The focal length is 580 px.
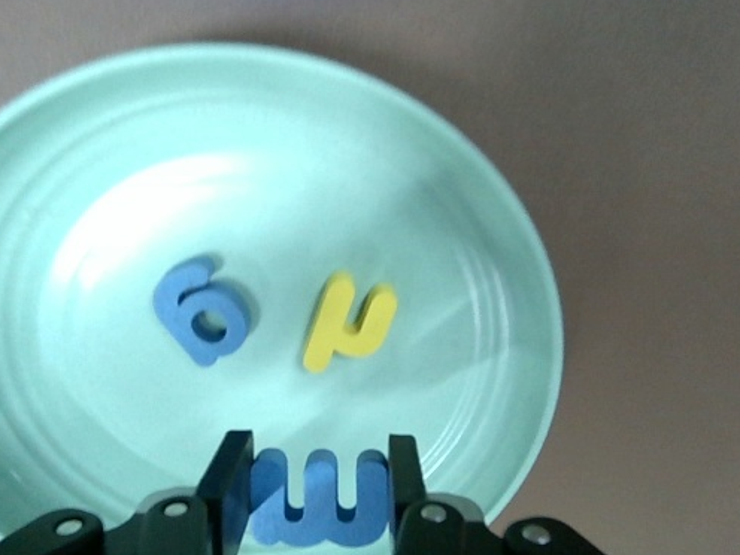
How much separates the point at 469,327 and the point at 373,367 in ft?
0.116

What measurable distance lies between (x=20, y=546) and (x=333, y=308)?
0.103 m

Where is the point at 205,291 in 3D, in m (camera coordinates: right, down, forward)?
(-0.051, 0.004, 0.178)

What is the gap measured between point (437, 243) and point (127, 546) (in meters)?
0.118

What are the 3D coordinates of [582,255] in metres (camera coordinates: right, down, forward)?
(0.072, -0.007, 0.198)

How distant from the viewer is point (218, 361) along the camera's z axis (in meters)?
0.195

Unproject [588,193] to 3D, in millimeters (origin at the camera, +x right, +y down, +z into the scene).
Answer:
(71, -28, 190)

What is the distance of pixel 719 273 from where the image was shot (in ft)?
0.674

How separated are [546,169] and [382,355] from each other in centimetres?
8.2

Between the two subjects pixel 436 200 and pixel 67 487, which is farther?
pixel 67 487

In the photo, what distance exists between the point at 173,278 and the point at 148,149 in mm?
39

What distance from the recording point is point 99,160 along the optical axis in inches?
6.50

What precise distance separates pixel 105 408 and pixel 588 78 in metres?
0.192

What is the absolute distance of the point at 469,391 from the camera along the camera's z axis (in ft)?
0.668

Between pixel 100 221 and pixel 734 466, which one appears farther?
pixel 734 466

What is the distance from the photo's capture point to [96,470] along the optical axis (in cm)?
20.5

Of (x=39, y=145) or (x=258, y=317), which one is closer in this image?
(x=39, y=145)

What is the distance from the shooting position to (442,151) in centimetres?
15.7

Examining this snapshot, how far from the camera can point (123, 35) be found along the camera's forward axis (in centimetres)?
16.0

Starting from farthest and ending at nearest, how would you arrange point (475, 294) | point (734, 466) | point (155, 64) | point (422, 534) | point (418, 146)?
1. point (734, 466)
2. point (475, 294)
3. point (418, 146)
4. point (155, 64)
5. point (422, 534)

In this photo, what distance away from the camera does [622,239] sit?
0.647 feet

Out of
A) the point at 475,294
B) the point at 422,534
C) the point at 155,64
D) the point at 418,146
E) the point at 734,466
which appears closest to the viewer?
the point at 422,534

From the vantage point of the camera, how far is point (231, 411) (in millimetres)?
203
